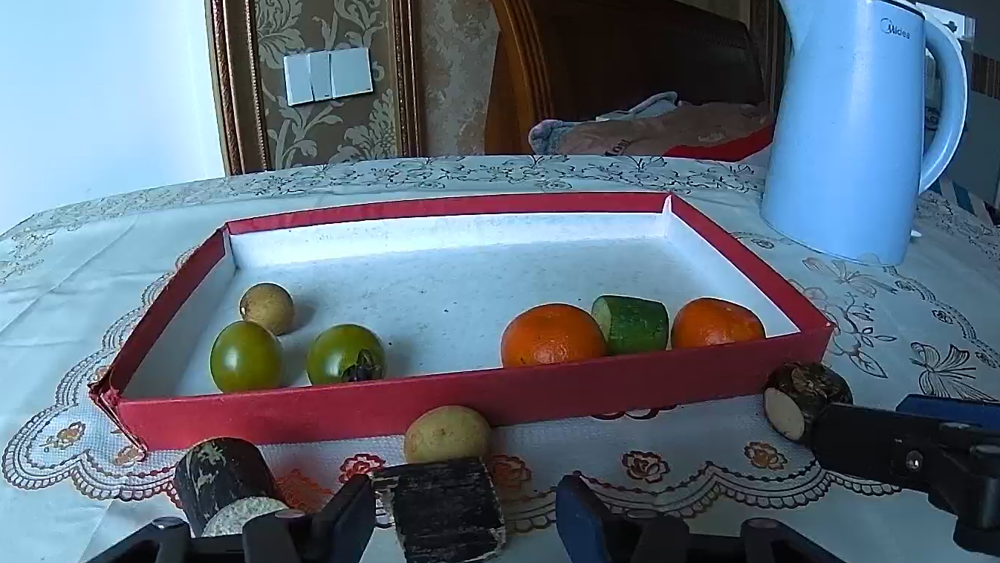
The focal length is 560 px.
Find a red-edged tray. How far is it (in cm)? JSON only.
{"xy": [436, 273], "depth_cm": 34.1}
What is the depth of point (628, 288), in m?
0.318
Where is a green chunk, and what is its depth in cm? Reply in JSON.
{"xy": [630, 323], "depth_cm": 23.1}
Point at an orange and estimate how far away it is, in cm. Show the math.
Position in the image: (547, 333)
Opposite edges: (501, 338), (599, 329)
Size in pixels = √((599 − 501)² + (338 − 329)²) = 98 px
Physical size ≈ 4.0 cm
Depth = focal length × physical size / size in pixels = 560 × 4.0 / 98 = 22.9 cm
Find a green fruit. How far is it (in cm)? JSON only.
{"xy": [247, 357], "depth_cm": 22.3}
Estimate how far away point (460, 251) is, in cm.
36.5
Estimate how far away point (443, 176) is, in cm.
55.0
